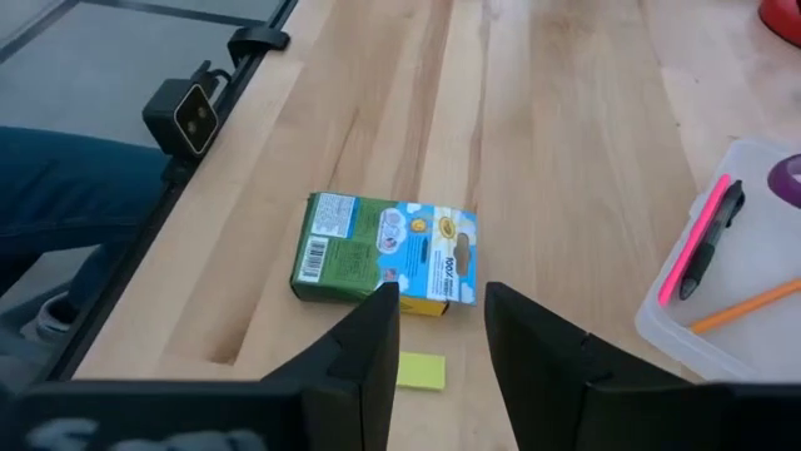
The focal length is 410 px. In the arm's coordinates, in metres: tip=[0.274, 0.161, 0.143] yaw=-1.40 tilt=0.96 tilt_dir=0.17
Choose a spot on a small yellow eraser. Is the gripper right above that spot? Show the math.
Small yellow eraser: at (422, 368)
Where the gripper would land: (417, 409)
Error right in the picture ≈ 0.003 m
Error up in the picture ≈ 0.023 m
Picture right, in the arm's axes = (cos(yaw), sin(yaw)) = (cos(-1.40), sin(-1.40)) = (0.170, -0.985)
Picture up, in the arm's axes = (-sin(yaw), cos(yaw)) = (0.985, 0.170)
Move = error right × picture right + error up × picture up = 0.003 × (0.170, -0.985) + 0.023 × (0.985, 0.170) = (0.023, 0.001) m
New position = tip + move = (0.274, 0.161) + (0.023, 0.001) = (0.297, 0.162) m
Length of the move = √(0.023² + 0.001²) = 0.023 m
Lined up (within 0.02 m)? 0.023 ≥ 0.02, so no
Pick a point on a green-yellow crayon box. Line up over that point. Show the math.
Green-yellow crayon box: at (389, 252)
Where the gripper would land: (417, 409)
Error right in the picture ≈ -0.018 m
Error up in the picture ≈ 0.090 m
Picture right, in the arm's axes = (cos(yaw), sin(yaw)) = (cos(-1.40), sin(-1.40)) = (0.170, -0.985)
Picture up, in the arm's axes = (-sin(yaw), cos(yaw)) = (0.985, 0.170)
Move = error right × picture right + error up × picture up = -0.018 × (0.170, -0.985) + 0.090 × (0.985, 0.170) = (0.086, 0.033) m
New position = tip + move = (0.274, 0.161) + (0.086, 0.033) = (0.360, 0.194) m
Length of the move = √(0.086² + 0.033²) = 0.092 m
Lined up before the move (within 0.02 m)? 0.092 ≥ 0.02, so no
